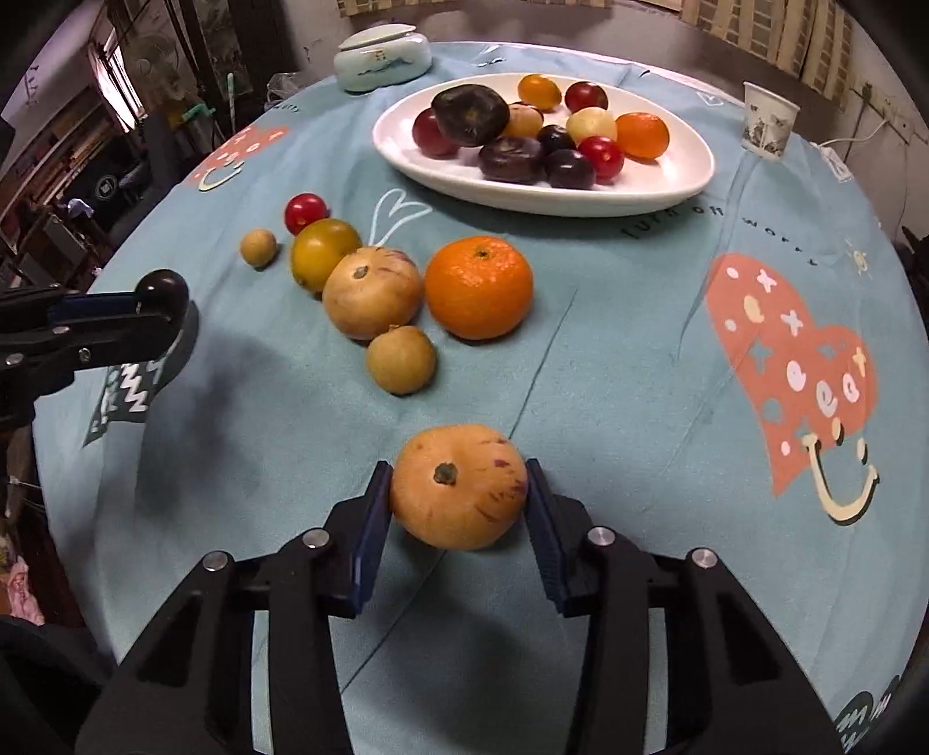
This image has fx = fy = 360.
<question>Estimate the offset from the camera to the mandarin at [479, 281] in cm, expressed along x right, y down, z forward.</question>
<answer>0.7, -3.7, 13.0</answer>
